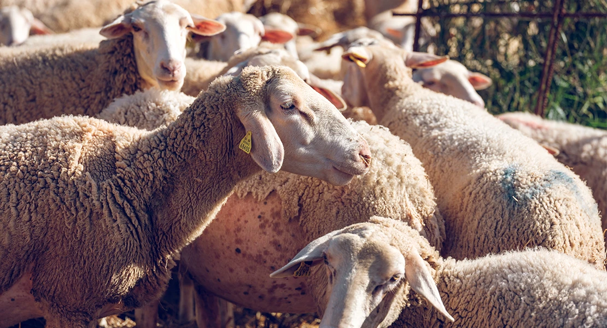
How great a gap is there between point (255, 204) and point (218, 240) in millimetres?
331

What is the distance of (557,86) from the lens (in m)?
6.79

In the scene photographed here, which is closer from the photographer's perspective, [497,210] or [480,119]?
[497,210]

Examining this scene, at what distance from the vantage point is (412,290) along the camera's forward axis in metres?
2.75

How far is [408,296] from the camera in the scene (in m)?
2.73

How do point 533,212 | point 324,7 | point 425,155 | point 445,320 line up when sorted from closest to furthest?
point 445,320, point 533,212, point 425,155, point 324,7

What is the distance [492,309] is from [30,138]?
7.38 feet

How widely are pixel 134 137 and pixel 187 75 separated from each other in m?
1.80

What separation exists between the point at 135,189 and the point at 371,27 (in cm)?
750

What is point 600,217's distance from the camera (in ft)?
12.4

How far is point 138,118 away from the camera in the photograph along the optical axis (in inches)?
144

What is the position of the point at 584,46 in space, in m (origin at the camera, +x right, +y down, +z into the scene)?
(3.12, -1.30, 6.76)

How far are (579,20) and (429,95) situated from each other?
3232mm

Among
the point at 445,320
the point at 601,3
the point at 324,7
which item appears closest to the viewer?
the point at 445,320

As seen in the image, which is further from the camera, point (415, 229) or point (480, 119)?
point (480, 119)

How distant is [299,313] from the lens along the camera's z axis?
398 cm

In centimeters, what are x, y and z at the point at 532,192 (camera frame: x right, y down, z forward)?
(125, 15, 331)

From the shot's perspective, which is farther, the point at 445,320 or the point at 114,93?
the point at 114,93

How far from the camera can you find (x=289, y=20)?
8625mm

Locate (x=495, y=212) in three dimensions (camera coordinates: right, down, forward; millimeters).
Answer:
(1060, 270, 3355)

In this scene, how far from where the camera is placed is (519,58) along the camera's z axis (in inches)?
275

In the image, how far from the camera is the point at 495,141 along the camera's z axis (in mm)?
3736

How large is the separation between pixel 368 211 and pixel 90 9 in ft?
21.8
